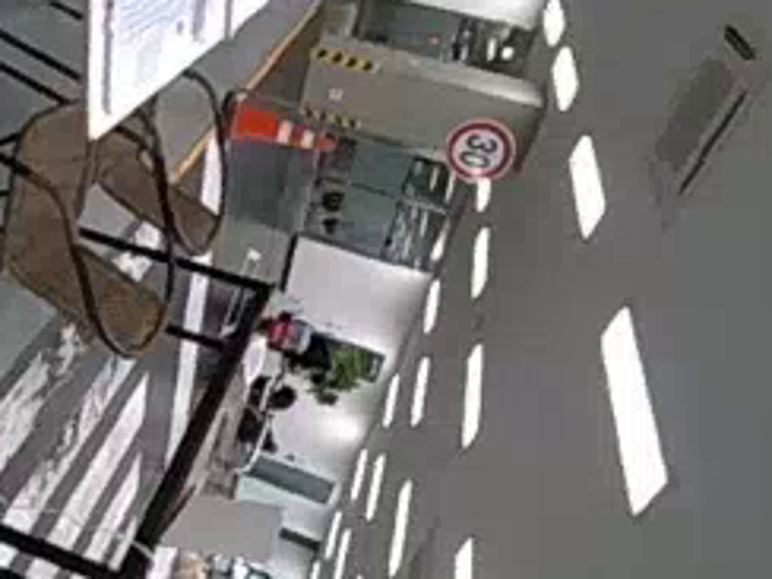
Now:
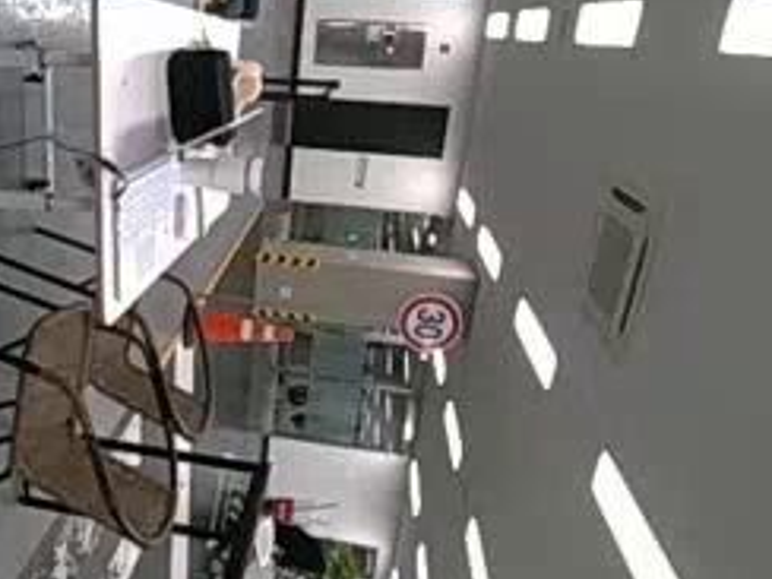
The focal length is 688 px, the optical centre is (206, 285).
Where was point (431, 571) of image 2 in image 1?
[430, 384]
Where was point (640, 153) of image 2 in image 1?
out of view
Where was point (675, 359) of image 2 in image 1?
[731, 229]
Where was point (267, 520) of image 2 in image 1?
[260, 339]
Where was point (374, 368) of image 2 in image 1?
[418, 180]
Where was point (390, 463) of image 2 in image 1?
[413, 279]
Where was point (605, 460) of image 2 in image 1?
[624, 315]
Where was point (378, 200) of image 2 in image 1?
[457, 2]
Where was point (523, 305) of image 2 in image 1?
[585, 143]
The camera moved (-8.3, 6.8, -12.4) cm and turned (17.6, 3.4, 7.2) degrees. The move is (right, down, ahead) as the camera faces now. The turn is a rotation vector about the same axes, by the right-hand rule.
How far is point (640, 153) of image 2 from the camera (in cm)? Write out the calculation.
Match in image 1: out of view, so can't triangulate
Depth ≈ 396.7 cm
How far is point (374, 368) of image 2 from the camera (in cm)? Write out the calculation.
Match in image 1: (418, 180)
Lens distortion: small
With the camera's turn undone = (418, 180) rotated by (-17.6, -3.4, -7.2) degrees = (372, 370)
Parallax in x = 372 - 374 = -2 px, too small to triangulate
Depth ≈ 1161.0 cm
